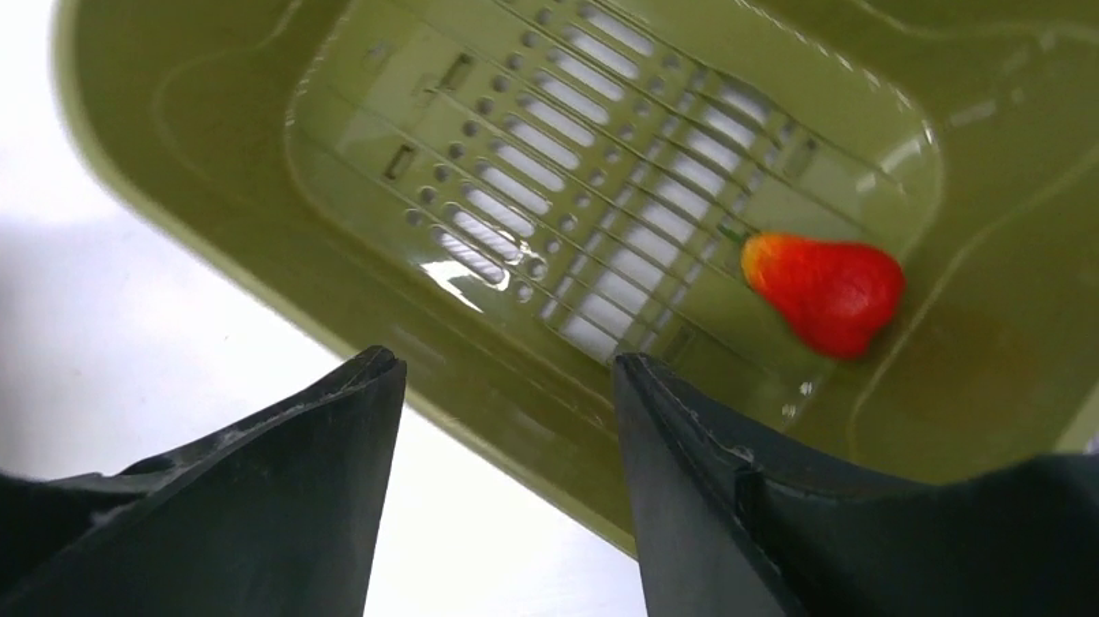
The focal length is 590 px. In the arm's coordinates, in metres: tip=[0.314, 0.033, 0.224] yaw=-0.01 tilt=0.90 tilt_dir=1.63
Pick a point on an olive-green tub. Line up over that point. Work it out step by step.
Olive-green tub: pixel (215, 44)
Spot straight below the gripper: (539, 325)
Offset right in the picture ≈ -0.158 m
Offset up in the picture ≈ 0.139 m
Picture right, in the arm's axes = (cos(yaw), sin(yaw)) = (cos(-0.01), sin(-0.01)) = (1.000, -0.010)
Picture up, in the arm's axes = (-sin(yaw), cos(yaw)) = (0.010, 1.000)
Move = offset right · picture right + offset up · picture up = -0.158 · (1.000, -0.010) + 0.139 · (0.010, 1.000) = (-0.157, 0.141) m
Target = tip + move = (0.314, 0.033) + (-0.157, 0.141) = (0.157, 0.174) m
Distance to move = √((-0.157)² + 0.141²) = 0.211 m
Lined up before the move (within 0.02 m)? 0.211 ≥ 0.02, so no
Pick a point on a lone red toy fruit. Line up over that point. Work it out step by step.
Lone red toy fruit: pixel (826, 290)
Spot straight below the gripper: (539, 325)
Offset right in the picture ≈ 0.145 m
Offset up in the picture ≈ 0.021 m
Picture right, in the arm's axes = (cos(yaw), sin(yaw)) = (cos(-0.01), sin(-0.01)) = (1.000, -0.010)
Picture up, in the arm's axes = (-sin(yaw), cos(yaw)) = (0.010, 1.000)
Move = offset right · picture right + offset up · picture up = 0.145 · (1.000, -0.010) + 0.021 · (0.010, 1.000) = (0.145, 0.020) m
Target = tip + move = (0.314, 0.033) + (0.145, 0.020) = (0.459, 0.053) m
Distance to move = √(0.145² + 0.020²) = 0.146 m
Lined up before the move (within 0.02 m)? 0.146 ≥ 0.02, so no
